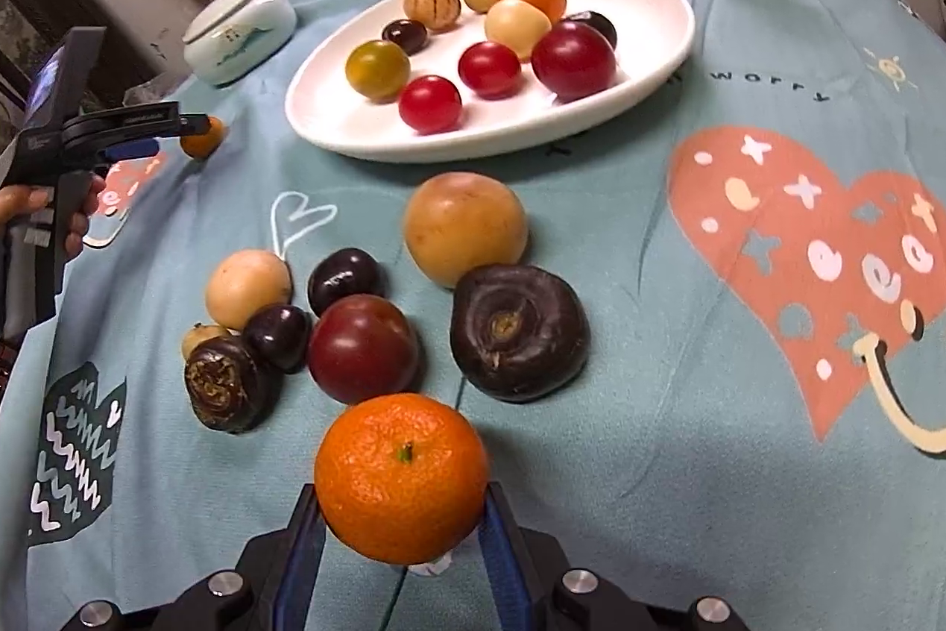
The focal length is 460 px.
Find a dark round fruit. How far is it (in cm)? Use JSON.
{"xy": [350, 271], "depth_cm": 17.8}
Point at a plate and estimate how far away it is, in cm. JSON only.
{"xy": [334, 106], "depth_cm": 25.5}
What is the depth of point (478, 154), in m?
0.175
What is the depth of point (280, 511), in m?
0.172
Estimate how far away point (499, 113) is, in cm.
20.0
